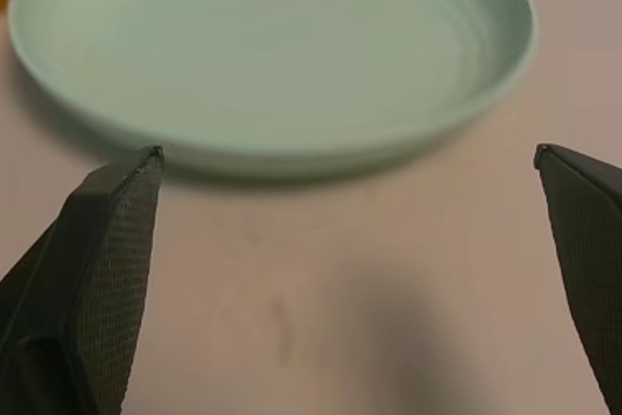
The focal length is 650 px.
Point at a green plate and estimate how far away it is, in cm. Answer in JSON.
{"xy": [272, 23], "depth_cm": 26.2}
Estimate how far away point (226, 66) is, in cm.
24.0
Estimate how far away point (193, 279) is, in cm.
17.4
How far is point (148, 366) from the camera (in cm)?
15.5
